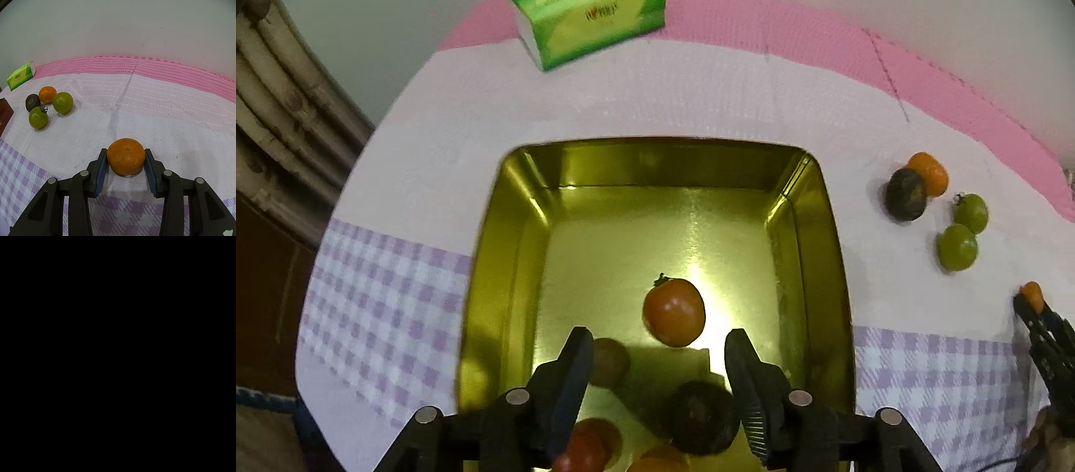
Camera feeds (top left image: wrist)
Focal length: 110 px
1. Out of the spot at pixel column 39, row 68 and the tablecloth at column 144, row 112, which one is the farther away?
The spot at pixel column 39, row 68.
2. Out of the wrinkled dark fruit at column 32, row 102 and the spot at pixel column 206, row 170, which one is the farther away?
The wrinkled dark fruit at column 32, row 102.
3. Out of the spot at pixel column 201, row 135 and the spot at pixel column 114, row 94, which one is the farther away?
The spot at pixel column 114, row 94.
